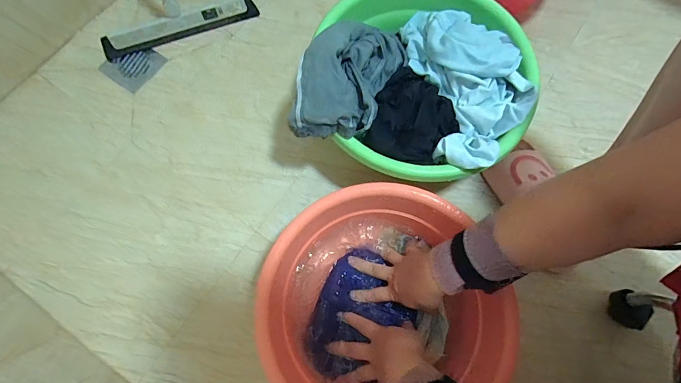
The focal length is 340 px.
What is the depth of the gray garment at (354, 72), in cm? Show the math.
Opposite edges: (299, 64), (405, 64)
True span ≈ 16.0 cm
Apparent span = 405 − 299 = 106 px
Depth = focal length × true span / apparent span = 340 × 16.0 / 106 = 51.3 cm
